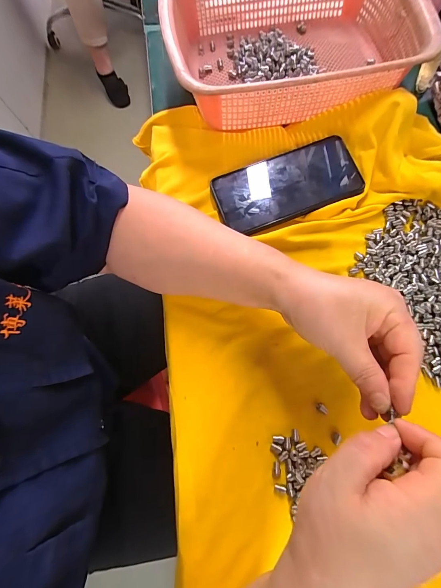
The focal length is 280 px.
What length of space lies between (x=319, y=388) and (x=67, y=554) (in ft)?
0.746

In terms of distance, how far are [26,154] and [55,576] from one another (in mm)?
290

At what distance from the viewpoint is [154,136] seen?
0.365m

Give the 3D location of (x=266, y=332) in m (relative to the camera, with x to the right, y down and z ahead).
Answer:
(0.048, 0.038, 0.276)

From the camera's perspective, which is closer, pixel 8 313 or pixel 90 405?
pixel 8 313

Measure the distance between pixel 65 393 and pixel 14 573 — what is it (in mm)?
111

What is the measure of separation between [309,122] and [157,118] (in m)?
0.190

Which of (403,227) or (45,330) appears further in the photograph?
(403,227)

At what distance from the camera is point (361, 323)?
0.575 feet

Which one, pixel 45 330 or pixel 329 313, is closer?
pixel 329 313

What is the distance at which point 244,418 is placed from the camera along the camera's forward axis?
0.254 m

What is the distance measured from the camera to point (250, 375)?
0.265 metres

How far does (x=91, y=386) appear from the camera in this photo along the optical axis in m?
0.275

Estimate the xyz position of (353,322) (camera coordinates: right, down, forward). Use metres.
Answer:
(0.089, 0.018, 0.176)

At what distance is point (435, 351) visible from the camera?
0.832 feet

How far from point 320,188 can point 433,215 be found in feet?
0.432

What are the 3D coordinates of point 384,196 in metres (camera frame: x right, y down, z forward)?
(0.188, -0.111, 0.303)

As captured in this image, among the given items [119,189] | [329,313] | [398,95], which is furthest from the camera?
[398,95]

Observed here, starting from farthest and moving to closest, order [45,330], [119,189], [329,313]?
[119,189], [45,330], [329,313]

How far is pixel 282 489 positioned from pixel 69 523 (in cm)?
16.3

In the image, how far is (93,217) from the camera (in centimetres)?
23.6

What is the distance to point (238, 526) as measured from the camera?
0.230 m

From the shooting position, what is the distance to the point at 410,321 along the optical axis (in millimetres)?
166
